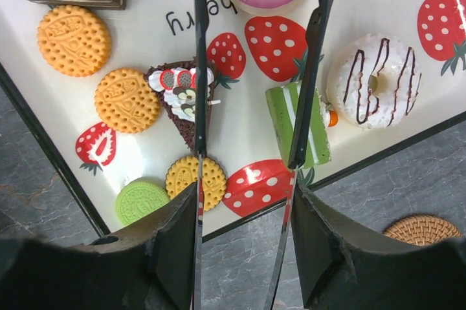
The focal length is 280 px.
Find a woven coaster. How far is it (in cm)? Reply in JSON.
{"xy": [422, 229], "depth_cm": 25.6}
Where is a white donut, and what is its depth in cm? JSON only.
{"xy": [371, 81], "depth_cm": 20.3}
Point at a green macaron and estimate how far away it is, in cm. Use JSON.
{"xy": [142, 201], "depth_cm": 22.5}
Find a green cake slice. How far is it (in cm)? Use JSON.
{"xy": [284, 123], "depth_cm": 20.2}
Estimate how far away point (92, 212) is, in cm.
22.0
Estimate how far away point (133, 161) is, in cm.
22.6
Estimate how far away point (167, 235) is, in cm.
7.9
